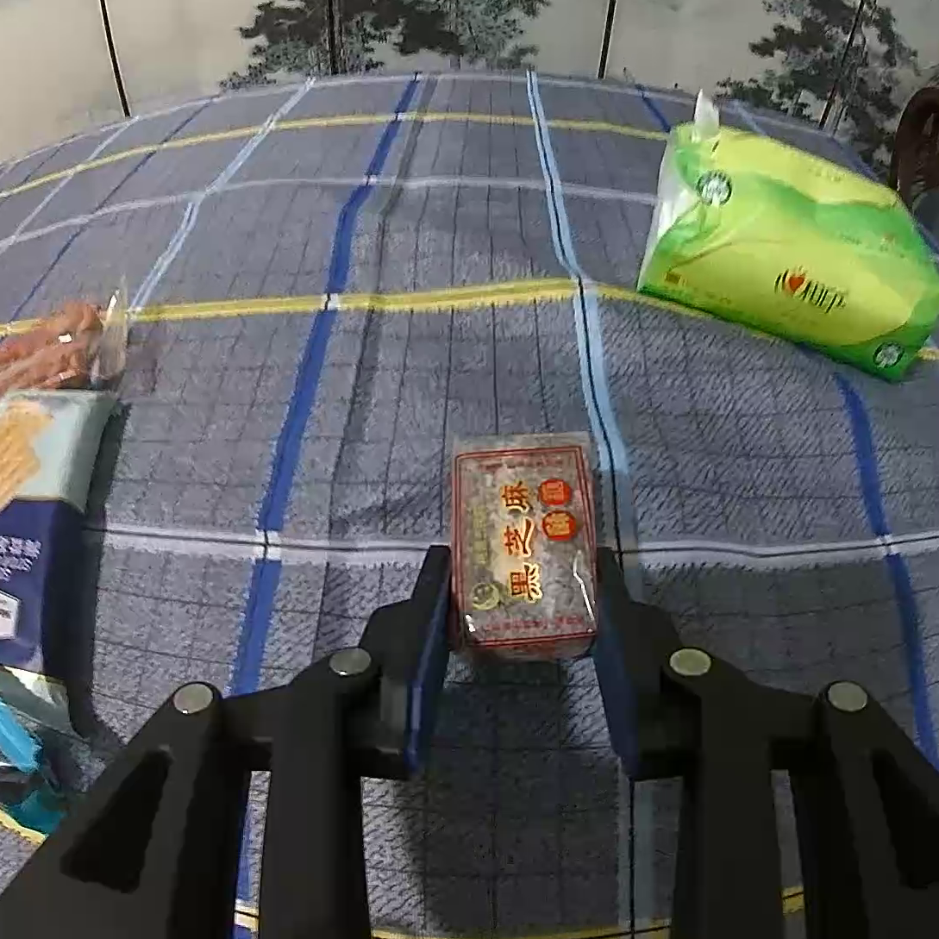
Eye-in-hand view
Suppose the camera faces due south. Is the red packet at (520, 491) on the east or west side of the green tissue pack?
East
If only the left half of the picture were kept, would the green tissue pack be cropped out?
Yes
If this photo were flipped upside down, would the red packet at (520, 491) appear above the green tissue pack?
Yes
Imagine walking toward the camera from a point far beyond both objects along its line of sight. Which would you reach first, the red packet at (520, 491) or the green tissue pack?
The green tissue pack
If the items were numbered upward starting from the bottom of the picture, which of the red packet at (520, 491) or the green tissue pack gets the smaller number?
The red packet
